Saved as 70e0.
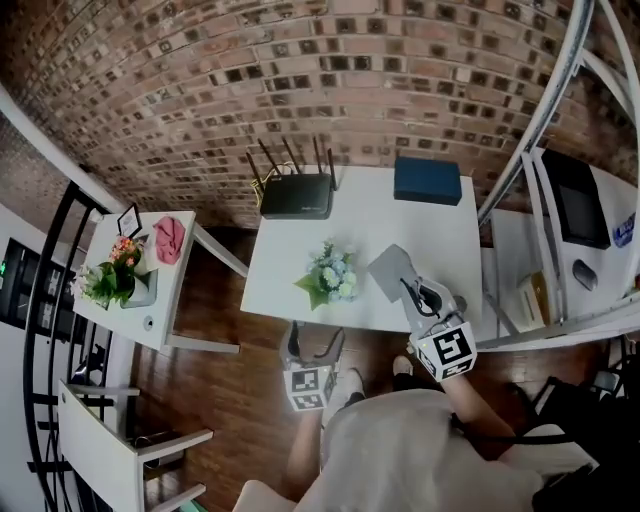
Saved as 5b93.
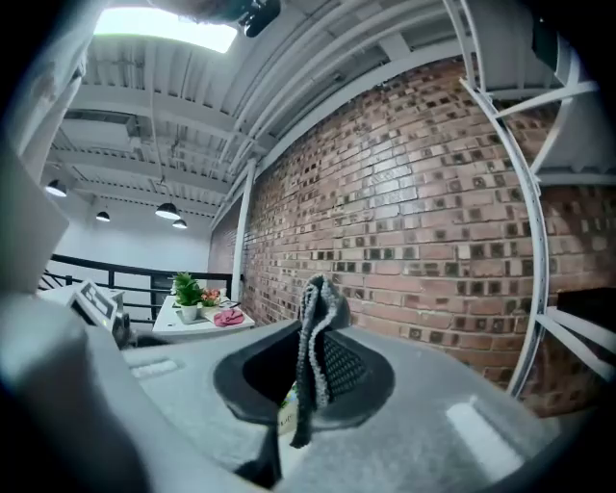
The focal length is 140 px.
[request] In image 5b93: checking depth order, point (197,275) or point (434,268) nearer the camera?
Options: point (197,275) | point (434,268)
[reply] point (434,268)
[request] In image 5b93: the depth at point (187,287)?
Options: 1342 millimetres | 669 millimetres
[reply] 669 millimetres
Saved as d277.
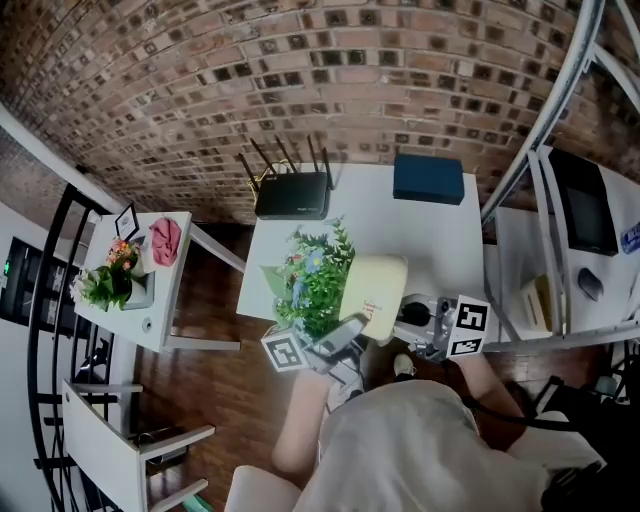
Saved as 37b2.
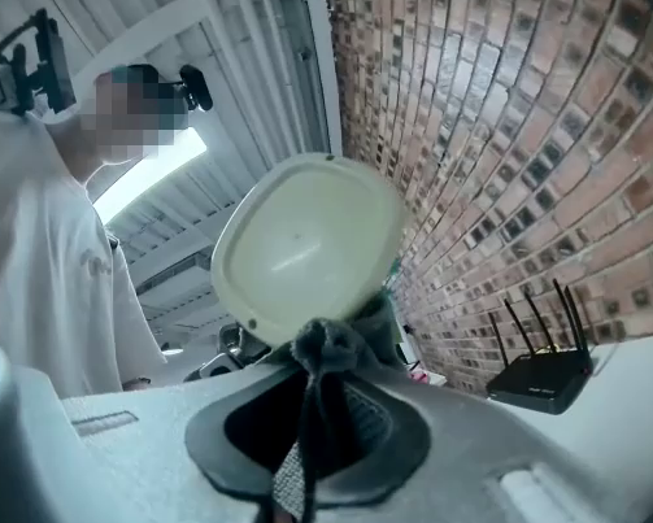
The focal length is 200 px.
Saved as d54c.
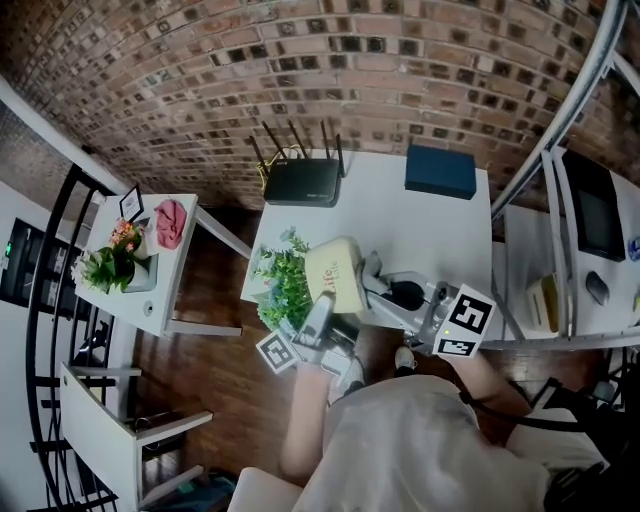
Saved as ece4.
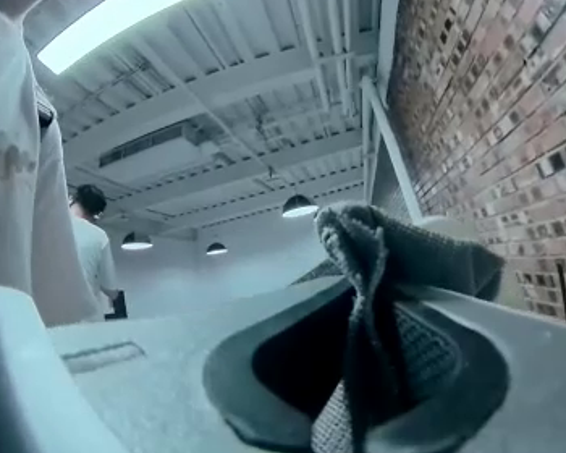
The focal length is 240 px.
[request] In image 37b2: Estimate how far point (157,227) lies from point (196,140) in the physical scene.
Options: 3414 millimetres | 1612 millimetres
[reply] 1612 millimetres
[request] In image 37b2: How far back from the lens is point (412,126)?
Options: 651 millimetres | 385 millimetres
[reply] 651 millimetres
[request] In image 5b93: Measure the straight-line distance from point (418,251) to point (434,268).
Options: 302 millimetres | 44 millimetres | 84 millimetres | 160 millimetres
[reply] 84 millimetres
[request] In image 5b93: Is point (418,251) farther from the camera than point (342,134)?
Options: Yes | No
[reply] No
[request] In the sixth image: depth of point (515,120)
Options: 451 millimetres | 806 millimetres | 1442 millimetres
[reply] 451 millimetres
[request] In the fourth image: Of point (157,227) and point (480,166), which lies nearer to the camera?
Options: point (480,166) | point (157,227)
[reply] point (480,166)
